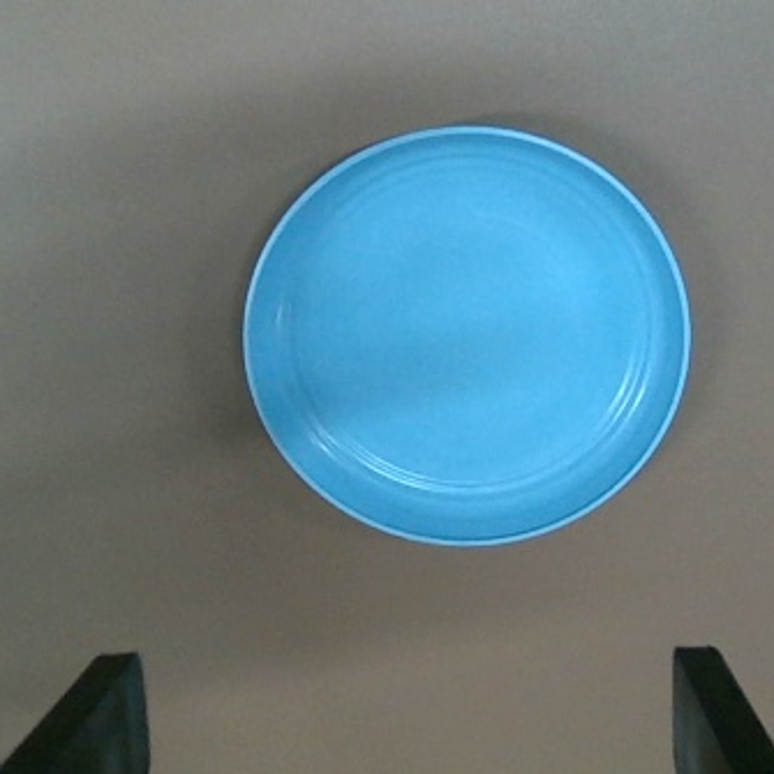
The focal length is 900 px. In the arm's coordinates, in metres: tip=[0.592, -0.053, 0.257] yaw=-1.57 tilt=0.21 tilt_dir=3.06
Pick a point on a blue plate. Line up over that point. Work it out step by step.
Blue plate: at (467, 333)
Where the gripper would land: (450, 285)
Offset right in the picture ≈ 0.008 m
Offset up in the picture ≈ -0.023 m
Picture right, in the arm's axes = (cos(yaw), sin(yaw)) = (cos(-1.57), sin(-1.57)) = (0.001, -1.000)
Picture up, in the arm's axes = (-sin(yaw), cos(yaw)) = (1.000, 0.001)
Move = offset right · picture right + offset up · picture up = 0.008 · (0.001, -1.000) + (-0.023) · (1.000, 0.001) = (-0.023, -0.008) m
Target = tip + move = (0.592, -0.053) + (-0.023, -0.008) = (0.569, -0.061) m
Distance to move = √((-0.023)² + (-0.008)²) = 0.024 m
Lined up already (within 0.02 m)? 0.024 ≥ 0.02, so no
